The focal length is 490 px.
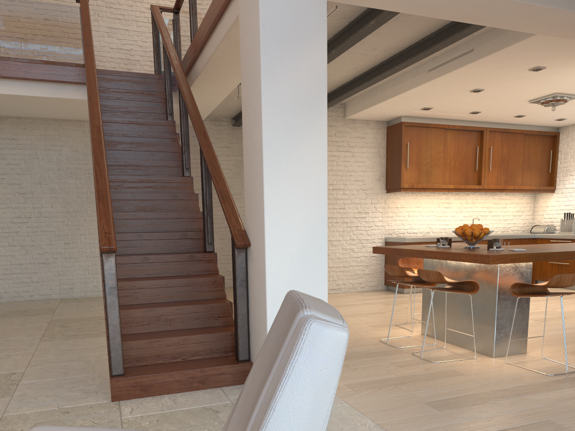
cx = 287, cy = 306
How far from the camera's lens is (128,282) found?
3.94 metres

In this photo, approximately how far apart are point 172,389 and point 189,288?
101cm

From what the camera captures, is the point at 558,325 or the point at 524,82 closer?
the point at 558,325

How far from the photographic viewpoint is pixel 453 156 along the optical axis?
819 centimetres

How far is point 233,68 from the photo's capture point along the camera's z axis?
5387 millimetres

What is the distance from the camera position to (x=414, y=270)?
516cm

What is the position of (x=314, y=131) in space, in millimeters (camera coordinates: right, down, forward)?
(176, -1132, 3162)

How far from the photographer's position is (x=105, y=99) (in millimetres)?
6146

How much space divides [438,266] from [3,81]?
584 cm

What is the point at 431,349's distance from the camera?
14.7 feet

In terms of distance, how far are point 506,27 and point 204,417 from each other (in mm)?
3924

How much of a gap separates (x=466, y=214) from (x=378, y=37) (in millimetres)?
4685

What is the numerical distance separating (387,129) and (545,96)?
7.70 feet

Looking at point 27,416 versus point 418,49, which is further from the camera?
point 418,49

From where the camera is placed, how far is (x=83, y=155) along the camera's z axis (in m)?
7.94

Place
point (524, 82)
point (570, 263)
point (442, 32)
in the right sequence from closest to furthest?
1. point (442, 32)
2. point (524, 82)
3. point (570, 263)

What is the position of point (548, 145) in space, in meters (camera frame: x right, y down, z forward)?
(4.74, -2.94, 8.89)

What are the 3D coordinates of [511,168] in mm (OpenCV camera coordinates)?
(3947, -2431, 8613)

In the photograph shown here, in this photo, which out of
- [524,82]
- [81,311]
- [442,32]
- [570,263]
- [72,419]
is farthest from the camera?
[570,263]

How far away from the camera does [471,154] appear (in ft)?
27.3

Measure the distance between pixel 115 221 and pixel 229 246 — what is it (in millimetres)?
1404

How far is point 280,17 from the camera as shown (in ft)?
9.76

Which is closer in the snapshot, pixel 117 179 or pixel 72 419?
pixel 72 419
